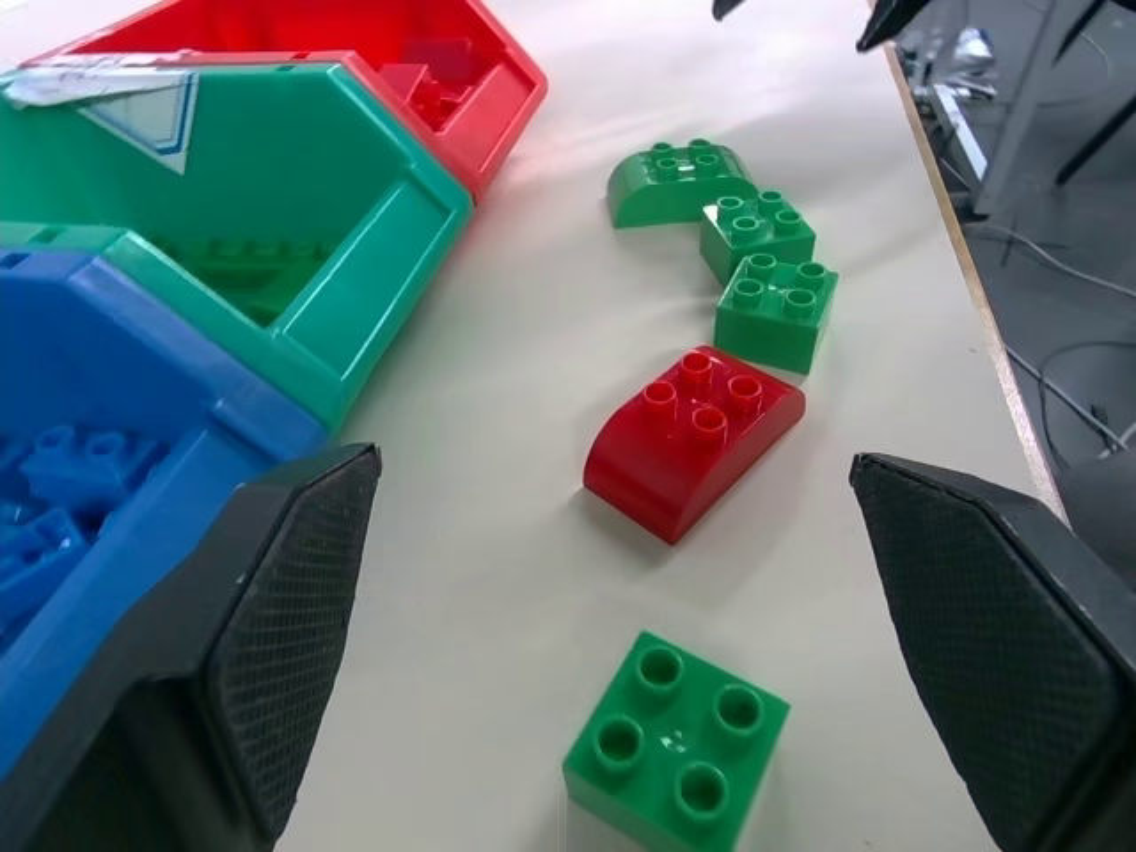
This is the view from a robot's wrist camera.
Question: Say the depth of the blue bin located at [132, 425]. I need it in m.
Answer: 0.175 metres.

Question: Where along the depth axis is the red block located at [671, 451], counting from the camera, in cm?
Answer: 17.9 centimetres.

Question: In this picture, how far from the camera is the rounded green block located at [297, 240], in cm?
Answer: 27.7 centimetres.

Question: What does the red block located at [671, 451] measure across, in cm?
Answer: 3.4 centimetres.

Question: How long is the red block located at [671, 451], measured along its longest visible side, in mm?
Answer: 52 millimetres.

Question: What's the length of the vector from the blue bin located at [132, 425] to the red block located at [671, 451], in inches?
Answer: 5.4 inches.

